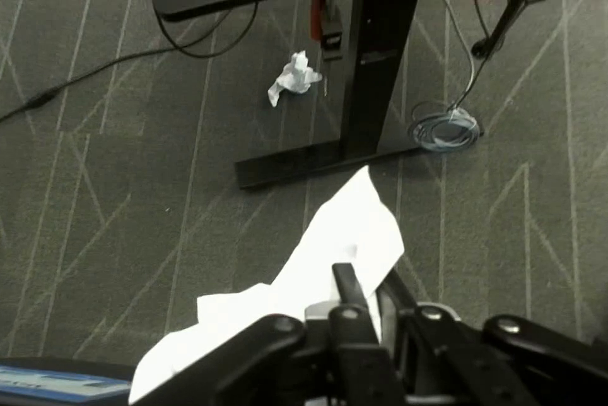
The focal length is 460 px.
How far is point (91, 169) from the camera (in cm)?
125.1
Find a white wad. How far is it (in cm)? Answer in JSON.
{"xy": [294, 76], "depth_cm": 124.8}
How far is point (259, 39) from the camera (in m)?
1.313
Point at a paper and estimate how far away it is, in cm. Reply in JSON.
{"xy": [309, 259], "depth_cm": 16.8}
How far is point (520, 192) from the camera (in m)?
1.138
